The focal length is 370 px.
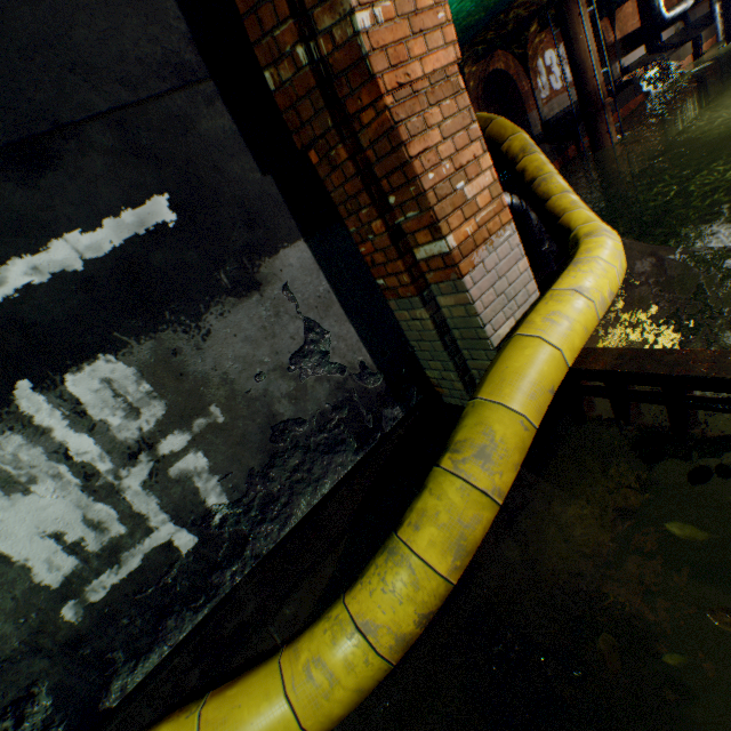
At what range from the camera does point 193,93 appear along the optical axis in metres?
1.96

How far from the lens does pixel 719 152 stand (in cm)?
1977

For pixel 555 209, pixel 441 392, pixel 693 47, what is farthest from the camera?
pixel 693 47

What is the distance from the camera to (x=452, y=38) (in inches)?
83.0

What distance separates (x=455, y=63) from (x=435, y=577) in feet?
9.40

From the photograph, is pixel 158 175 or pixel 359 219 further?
pixel 359 219

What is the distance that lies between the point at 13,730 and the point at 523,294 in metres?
3.82

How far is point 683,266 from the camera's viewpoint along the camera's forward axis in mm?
3713

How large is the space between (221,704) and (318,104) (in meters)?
3.15

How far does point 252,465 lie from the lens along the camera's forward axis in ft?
7.80

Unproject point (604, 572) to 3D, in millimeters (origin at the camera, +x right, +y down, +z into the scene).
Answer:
(1268, 1099, 1938)

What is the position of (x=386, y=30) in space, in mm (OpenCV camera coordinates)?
(107, -1697, 1851)

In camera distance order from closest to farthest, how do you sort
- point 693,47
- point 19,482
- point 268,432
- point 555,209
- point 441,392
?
point 19,482
point 268,432
point 441,392
point 555,209
point 693,47

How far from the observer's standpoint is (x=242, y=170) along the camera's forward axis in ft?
7.16

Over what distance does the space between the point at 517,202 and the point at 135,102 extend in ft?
16.5

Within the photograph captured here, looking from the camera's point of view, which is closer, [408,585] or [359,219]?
[408,585]

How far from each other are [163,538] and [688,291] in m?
4.68

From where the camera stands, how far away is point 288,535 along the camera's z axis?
2510mm

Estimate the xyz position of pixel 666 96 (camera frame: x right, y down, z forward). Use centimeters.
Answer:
(1833, -1639, 2227)

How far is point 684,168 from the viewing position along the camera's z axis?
19.9 m

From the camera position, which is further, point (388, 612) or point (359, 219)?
point (359, 219)

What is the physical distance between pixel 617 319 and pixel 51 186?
4.25 m

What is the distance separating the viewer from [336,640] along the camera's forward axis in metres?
1.80
